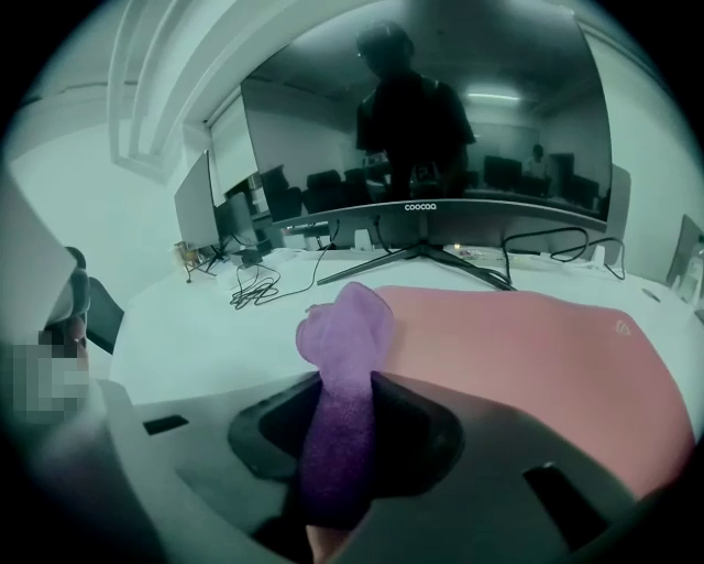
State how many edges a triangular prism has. Nine edges
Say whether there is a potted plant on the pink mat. No, there isn't
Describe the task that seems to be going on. A gripper is holding a cloth at a desk, probably to wipe or tidy it.
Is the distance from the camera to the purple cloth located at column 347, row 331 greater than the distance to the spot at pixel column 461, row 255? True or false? false
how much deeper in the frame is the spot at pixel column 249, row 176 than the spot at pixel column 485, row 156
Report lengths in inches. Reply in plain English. 25.1 in, approximately.
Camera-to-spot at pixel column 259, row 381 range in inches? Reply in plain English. Somewhere near 5.3 in.
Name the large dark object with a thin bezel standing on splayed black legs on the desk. A computer monitor
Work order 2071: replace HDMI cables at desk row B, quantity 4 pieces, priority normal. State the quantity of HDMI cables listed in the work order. The work order lists 4 pieces.
